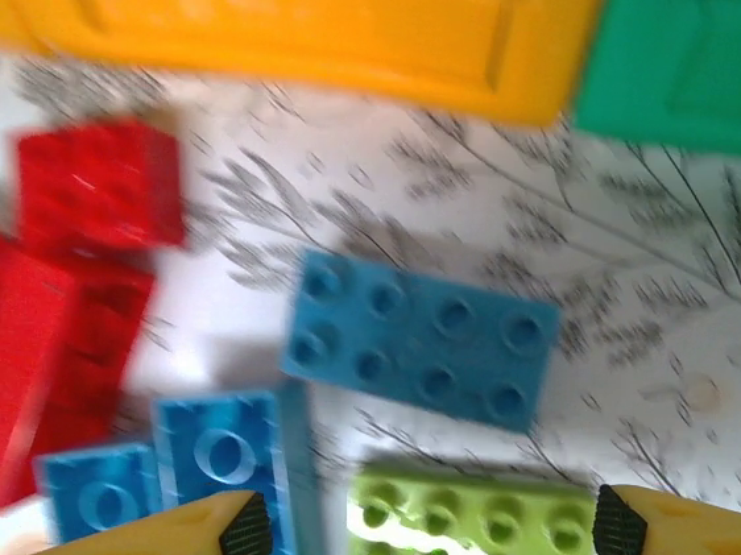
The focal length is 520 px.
Hey, how wide's the blue brick at pixel column 419, row 338?
It's about 3.0 cm across.
How long does the blue brick at pixel column 419, row 338 measure from end to end?
I'd guess 6.2 cm.
Which of the lime brick at pixel column 468, row 541 or the green bin is the shorter distance from the camera?
That would be the green bin.
